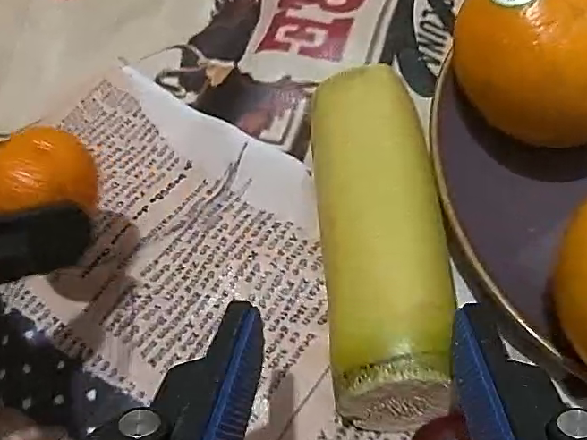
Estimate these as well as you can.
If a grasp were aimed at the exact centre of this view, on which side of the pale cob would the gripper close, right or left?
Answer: left
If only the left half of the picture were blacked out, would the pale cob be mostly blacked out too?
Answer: no
